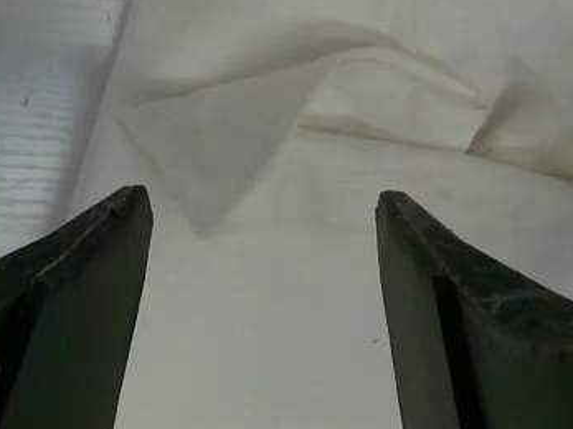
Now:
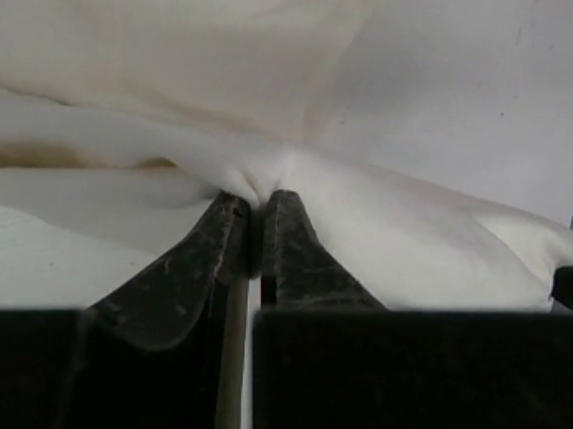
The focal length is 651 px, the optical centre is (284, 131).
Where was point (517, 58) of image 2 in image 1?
out of view
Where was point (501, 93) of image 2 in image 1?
out of view
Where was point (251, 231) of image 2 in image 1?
on the gripper
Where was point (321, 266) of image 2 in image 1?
on the gripper
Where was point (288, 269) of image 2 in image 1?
on the gripper
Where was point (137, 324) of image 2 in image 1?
on the gripper
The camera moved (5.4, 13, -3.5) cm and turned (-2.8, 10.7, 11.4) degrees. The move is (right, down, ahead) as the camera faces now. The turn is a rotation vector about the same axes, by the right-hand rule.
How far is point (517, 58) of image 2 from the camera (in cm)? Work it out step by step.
Match in image 1: out of view, so can't triangulate
Depth by eye ~ 57.3 cm
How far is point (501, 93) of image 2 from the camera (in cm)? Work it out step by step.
Match in image 1: out of view, so can't triangulate
Depth by eye ~ 56.8 cm
